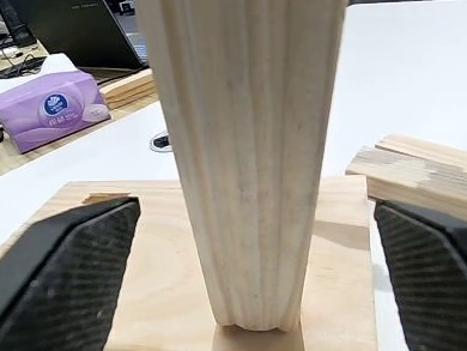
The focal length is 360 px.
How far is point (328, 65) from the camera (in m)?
0.074
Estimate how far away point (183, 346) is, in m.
0.153
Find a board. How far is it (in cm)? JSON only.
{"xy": [165, 344], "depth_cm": 15.6}
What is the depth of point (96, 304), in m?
0.077
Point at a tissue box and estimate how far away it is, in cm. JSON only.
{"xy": [42, 108], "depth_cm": 45.3}
